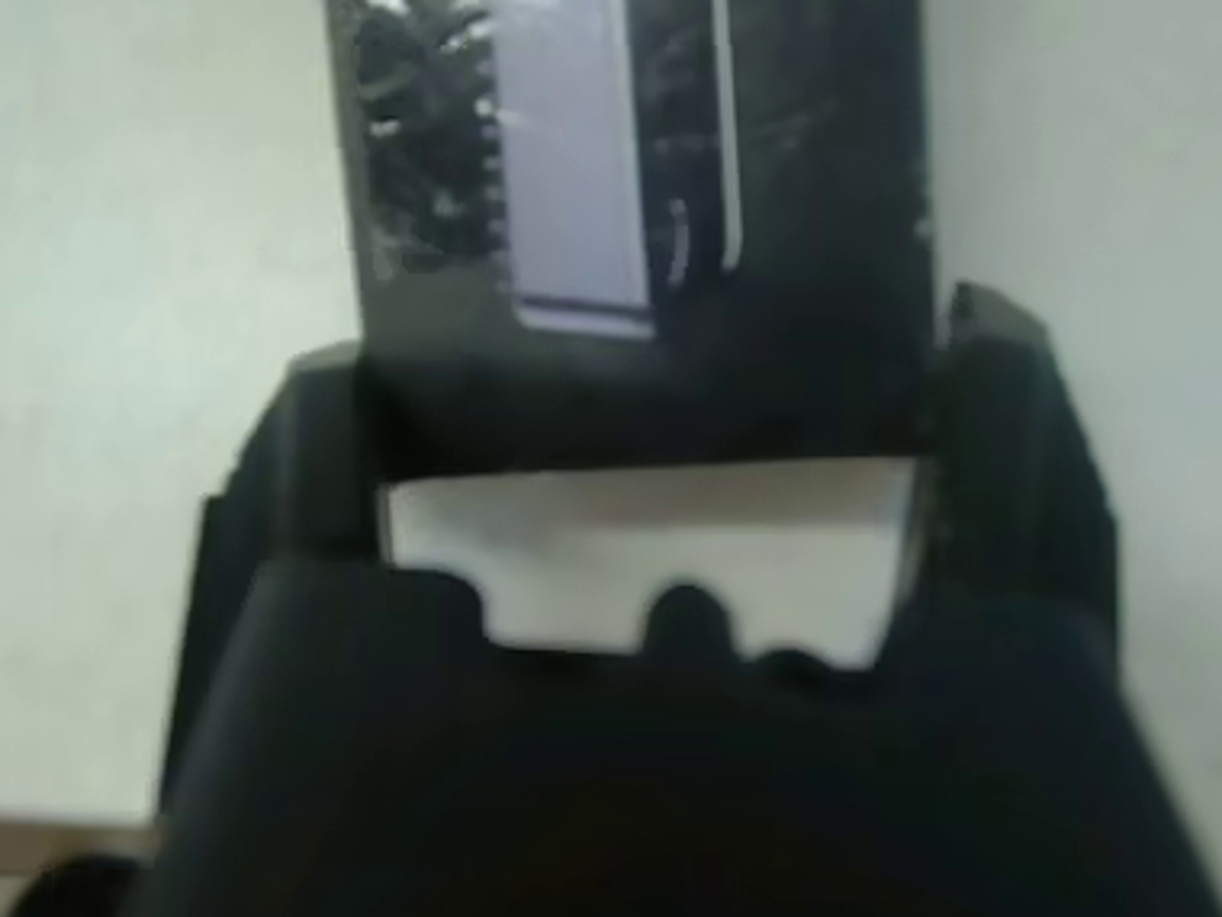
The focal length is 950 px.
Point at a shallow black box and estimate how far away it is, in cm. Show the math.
Position in the image: (738, 262)
Opposite edges: (336, 59), (917, 25)
Span in the image = sqrt((917 - 336)^2 + (59 - 25)^2) = 582 px
Real span: about 5.9 cm
Distance = focal length * real span / span in the image = 950 * 5.9 / 582 = 9.6 cm
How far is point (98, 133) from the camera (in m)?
0.129
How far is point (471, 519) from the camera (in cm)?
11.9
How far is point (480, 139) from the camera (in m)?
0.096
